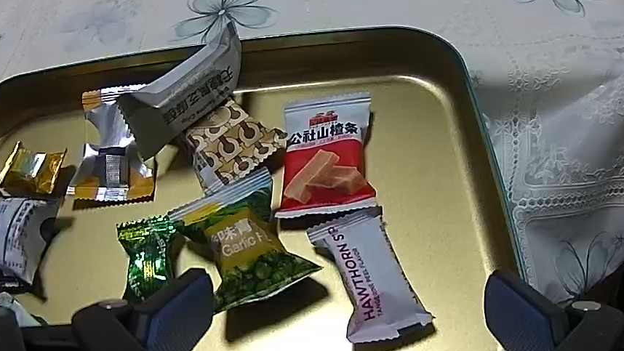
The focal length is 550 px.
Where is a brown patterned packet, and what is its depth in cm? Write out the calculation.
Pixel: (228, 144)
Opposite edges: (195, 169), (258, 121)
Size in pixels = sqrt((258 - 195)^2 + (169 - 121)^2) = 79 px
Actual size: about 4.2 cm
Distance = focal length * actual size / size in pixels = 550 * 4.2 / 79 = 29.2 cm
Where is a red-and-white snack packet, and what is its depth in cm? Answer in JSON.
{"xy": [324, 177], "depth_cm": 26.4}
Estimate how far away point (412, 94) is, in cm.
31.2
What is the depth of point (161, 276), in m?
0.231
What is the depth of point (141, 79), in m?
0.316
